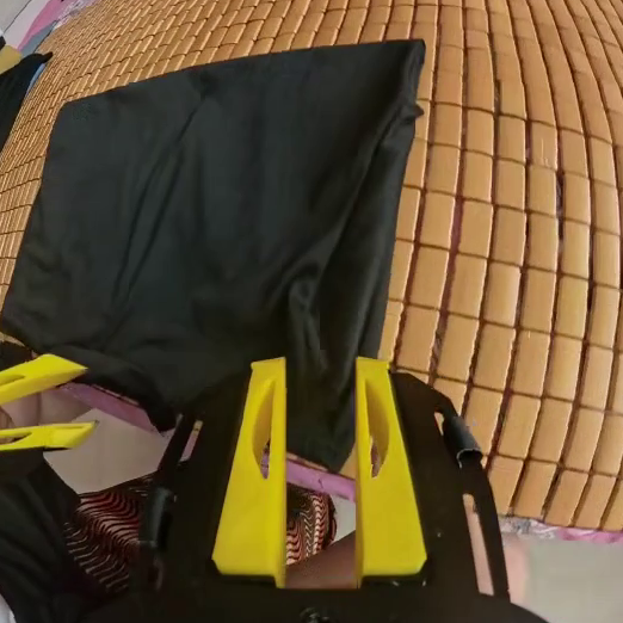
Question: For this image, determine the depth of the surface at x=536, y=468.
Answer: Approximately 18.7 centimeters.

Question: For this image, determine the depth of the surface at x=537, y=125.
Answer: Approximately 22.7 centimeters.

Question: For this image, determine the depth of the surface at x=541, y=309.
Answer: Approximately 20.6 centimeters.

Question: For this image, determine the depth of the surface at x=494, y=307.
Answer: Approximately 21.6 centimeters.

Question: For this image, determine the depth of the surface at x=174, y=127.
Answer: Approximately 33.5 centimeters.

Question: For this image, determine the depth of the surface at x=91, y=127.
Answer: Approximately 38.9 centimeters.

